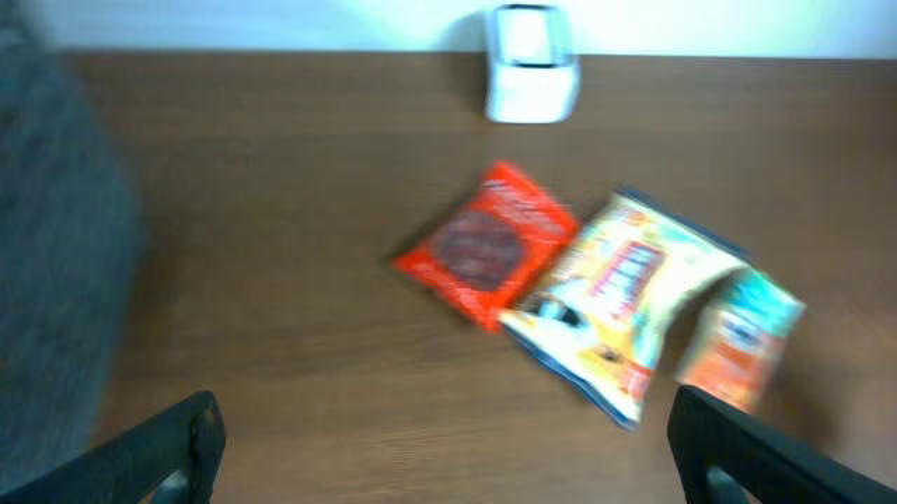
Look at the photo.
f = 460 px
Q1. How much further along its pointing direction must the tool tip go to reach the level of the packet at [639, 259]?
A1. 31.4 cm

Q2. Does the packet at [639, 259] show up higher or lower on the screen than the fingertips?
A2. Higher

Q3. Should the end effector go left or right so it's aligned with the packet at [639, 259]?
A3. Right

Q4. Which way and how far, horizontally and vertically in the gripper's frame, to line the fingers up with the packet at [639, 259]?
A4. Right 18.0 cm, down 12.2 cm

